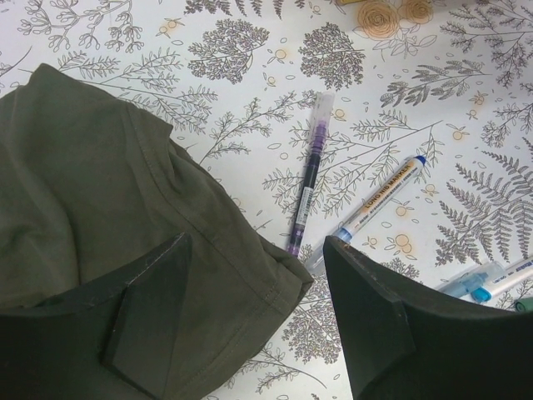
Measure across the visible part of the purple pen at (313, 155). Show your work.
Actual size ≈ 13.6 cm
Edges: (294, 255), (325, 93)
Apparent size = √((325 − 294)² + (255 − 93)²) = 165 px
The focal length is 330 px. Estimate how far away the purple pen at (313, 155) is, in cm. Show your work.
Distance from the camera = focal length × actual size / apparent size = 330 × 13.6 / 165 = 27.2 cm
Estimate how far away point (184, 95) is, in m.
0.268
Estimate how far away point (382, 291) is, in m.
0.083
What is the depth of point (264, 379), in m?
0.242
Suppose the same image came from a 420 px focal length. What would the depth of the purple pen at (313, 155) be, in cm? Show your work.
Distance from the camera = focal length × actual size / apparent size = 420 × 13.6 / 165 = 34.6 cm
